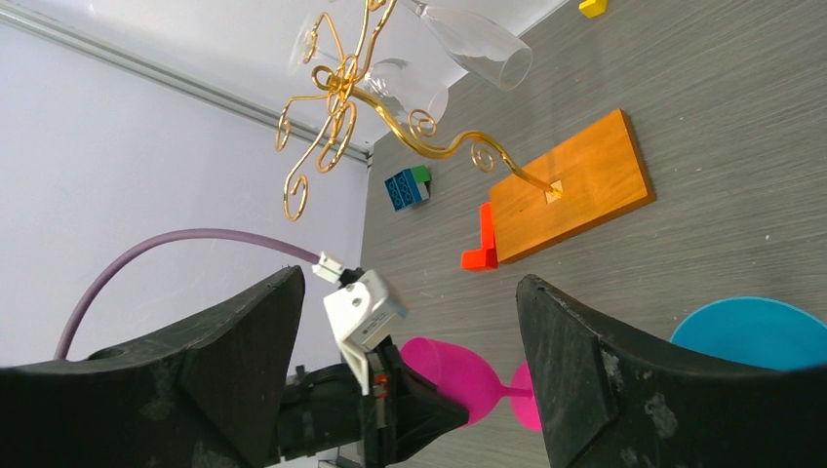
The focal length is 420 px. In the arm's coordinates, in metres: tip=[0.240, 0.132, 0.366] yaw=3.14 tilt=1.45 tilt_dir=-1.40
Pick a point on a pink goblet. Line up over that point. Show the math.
Pink goblet: pixel (446, 363)
Going straight down, the gripper lands at: (770, 376)
Gap right in the picture ≈ -0.177 m
Gap up in the picture ≈ 0.017 m
Picture right, in the arm's axes = (cos(yaw), sin(yaw)) = (cos(3.14), sin(3.14)) = (-1.000, 0.002)
Picture up, in the arm's axes = (-sin(yaw), cos(yaw)) = (-0.002, -1.000)
Move = gap right × picture right + gap up × picture up = -0.177 × (-1.000, 0.002) + 0.017 × (-0.002, -1.000) = (0.177, -0.017) m
New position = tip + move = (0.240, 0.132) + (0.177, -0.017) = (0.417, 0.115) m
Distance to move = √(0.177² + (-0.017)²) = 0.178 m
Lined up before moving (within 0.02 m)? 0.178 ≥ 0.02, so no
